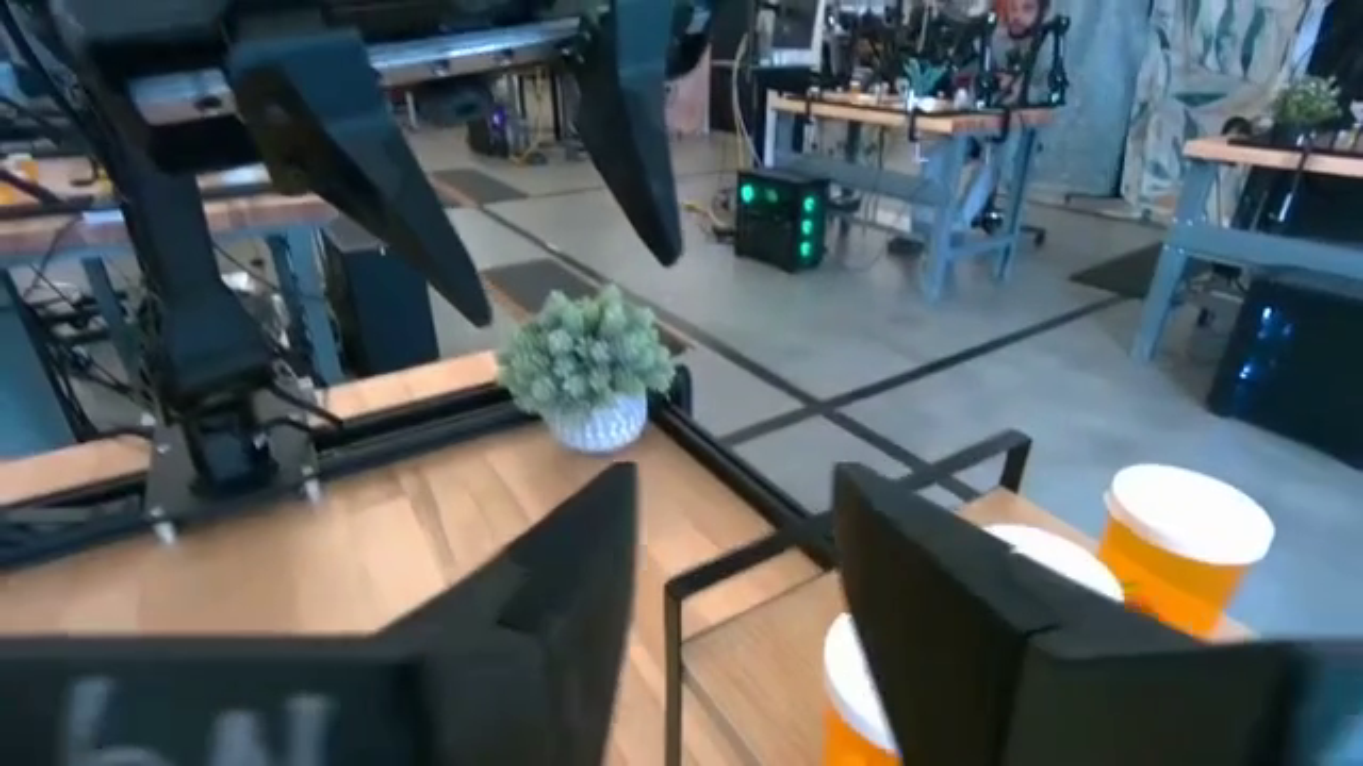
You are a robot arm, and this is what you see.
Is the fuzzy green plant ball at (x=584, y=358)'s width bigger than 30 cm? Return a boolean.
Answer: False
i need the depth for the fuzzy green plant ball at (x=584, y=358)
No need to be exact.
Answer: Maybe 58 cm.
